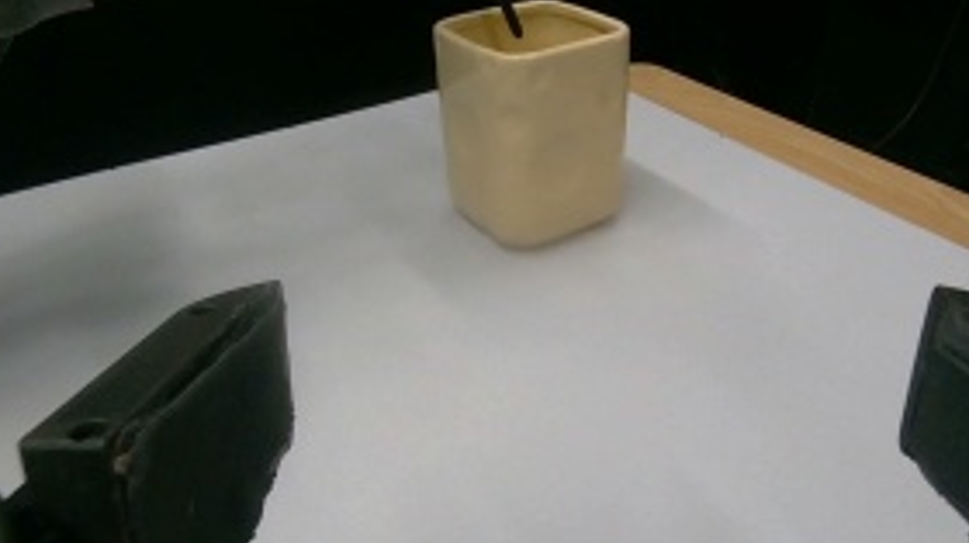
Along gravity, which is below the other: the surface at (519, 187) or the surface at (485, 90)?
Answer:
It's the surface at (519, 187).
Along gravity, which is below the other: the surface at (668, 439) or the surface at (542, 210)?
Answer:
The surface at (668, 439) is lower.
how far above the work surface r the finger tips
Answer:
The tips are 152 mm up.
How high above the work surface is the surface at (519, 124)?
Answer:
It's 79 mm up.
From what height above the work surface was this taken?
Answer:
The camera is at 222 mm.
